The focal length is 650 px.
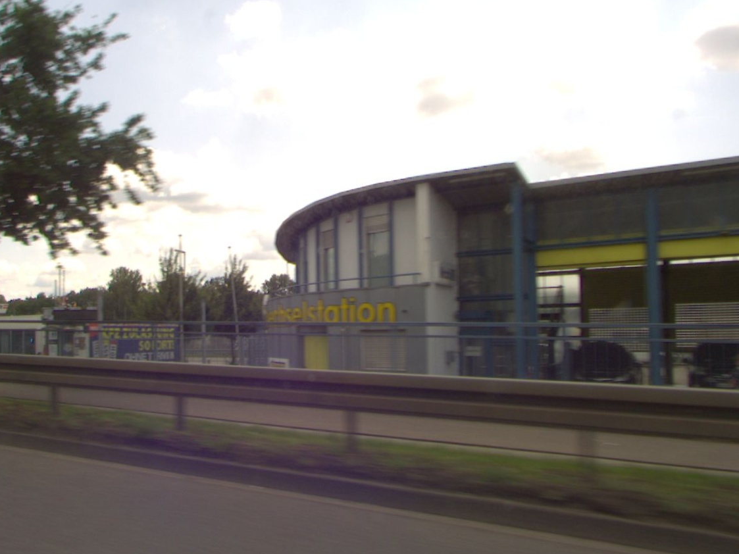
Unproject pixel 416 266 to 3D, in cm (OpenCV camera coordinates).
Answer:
(136, -31, 1996)

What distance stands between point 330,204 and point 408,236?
2.99 m

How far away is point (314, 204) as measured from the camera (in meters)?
21.4

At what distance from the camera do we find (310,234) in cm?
2363

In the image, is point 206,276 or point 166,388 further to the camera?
point 206,276

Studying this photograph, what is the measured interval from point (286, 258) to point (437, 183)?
10860mm

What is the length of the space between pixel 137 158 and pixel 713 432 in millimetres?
7149

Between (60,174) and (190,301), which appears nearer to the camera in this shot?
(60,174)

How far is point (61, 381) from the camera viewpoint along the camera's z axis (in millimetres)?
6942

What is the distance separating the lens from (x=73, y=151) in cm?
863

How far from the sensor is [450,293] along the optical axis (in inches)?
807

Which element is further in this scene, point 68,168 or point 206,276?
point 206,276

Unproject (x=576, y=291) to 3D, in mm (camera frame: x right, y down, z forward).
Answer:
(8771, 629, 29776)

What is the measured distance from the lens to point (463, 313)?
820 inches

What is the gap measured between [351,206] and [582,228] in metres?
6.86

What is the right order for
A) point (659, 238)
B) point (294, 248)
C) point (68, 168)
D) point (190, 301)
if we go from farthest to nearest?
point (190, 301), point (294, 248), point (659, 238), point (68, 168)

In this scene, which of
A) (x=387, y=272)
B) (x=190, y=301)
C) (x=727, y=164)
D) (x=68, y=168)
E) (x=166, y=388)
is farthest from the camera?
(x=190, y=301)

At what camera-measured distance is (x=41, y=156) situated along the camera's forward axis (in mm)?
8738

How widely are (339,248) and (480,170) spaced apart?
5.61 m

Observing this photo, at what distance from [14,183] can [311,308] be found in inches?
469

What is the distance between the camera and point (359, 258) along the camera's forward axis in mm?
20997

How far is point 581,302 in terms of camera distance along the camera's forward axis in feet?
97.1

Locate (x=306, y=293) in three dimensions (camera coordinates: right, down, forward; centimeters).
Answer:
(-234, 57, 2369)
